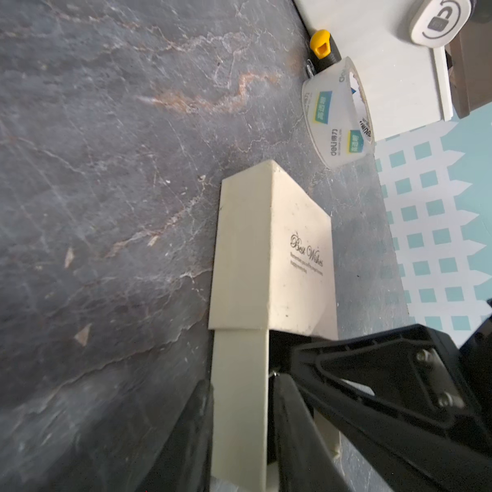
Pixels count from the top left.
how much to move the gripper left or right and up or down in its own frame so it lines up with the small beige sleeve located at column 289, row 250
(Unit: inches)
right by 0.9, up by 0.8
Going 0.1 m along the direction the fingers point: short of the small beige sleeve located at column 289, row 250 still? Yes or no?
No.
